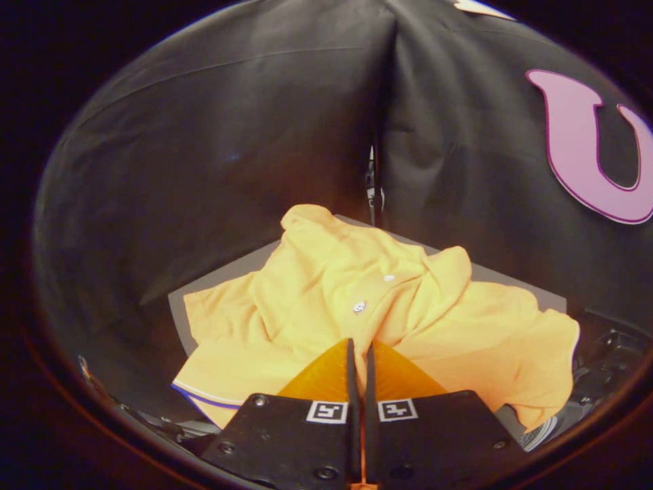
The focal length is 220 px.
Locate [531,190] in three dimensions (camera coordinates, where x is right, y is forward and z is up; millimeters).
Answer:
(354, 258, 121)

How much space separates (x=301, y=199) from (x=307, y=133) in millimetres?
139

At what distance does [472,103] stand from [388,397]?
48.7 centimetres

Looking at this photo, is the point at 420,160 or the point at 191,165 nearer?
the point at 191,165

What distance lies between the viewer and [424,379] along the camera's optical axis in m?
0.08

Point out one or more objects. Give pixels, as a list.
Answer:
- orange-yellow shirt (358,299)

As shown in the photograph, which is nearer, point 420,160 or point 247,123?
point 247,123

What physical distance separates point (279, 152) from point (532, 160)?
43.7cm

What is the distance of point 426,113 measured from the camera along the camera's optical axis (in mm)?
340

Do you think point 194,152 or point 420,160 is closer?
point 194,152

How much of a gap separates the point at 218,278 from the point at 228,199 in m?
0.14

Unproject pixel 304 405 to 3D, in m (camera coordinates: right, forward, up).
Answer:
(-0.011, 0.060, -0.065)

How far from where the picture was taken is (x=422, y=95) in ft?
1.05

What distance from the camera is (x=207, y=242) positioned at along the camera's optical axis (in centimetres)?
33.7

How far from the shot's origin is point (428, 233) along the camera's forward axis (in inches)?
18.69

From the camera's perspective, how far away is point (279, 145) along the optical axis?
324mm

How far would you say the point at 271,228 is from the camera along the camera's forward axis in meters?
0.40

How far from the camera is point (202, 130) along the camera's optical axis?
245 mm
